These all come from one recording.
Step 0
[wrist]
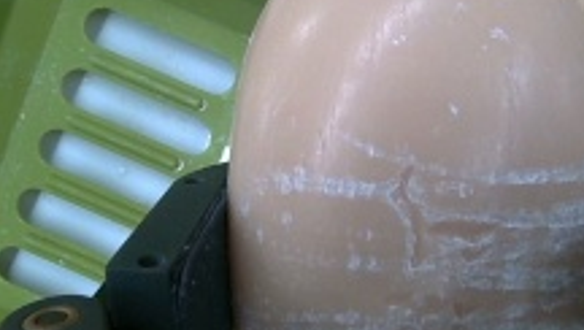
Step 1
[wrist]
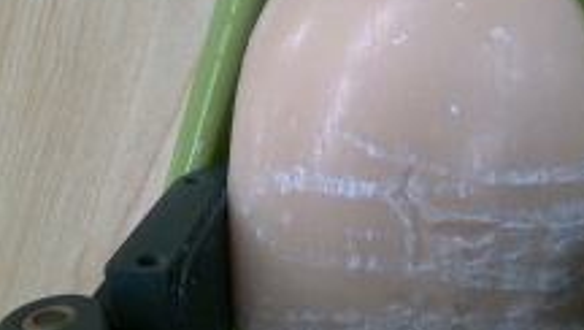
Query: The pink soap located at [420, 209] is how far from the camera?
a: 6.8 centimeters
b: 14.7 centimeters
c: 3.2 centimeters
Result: a
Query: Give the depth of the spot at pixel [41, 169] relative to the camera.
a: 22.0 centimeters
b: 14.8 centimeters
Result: b
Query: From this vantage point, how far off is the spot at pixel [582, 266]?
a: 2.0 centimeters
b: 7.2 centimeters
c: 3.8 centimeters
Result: b
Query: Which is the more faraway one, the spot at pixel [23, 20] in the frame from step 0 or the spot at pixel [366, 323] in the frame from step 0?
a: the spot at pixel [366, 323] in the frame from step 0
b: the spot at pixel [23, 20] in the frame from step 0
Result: b
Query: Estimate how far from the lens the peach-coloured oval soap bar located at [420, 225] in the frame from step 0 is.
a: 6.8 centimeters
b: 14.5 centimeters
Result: a
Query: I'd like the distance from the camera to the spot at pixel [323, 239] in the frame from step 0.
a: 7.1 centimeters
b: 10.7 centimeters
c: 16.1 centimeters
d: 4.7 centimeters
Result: a
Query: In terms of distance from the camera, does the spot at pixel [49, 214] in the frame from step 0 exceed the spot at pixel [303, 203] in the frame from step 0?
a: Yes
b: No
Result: a
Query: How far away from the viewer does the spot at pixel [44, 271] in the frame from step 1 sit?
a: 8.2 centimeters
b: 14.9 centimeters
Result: b
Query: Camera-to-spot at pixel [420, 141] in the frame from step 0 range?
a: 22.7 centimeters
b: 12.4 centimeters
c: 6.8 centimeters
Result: c
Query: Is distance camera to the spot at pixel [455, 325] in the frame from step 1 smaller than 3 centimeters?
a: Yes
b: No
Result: b
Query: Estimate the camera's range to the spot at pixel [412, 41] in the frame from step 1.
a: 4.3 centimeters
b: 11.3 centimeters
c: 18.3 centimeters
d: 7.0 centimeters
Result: d
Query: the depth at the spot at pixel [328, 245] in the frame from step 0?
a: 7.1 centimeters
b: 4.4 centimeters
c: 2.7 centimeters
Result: a
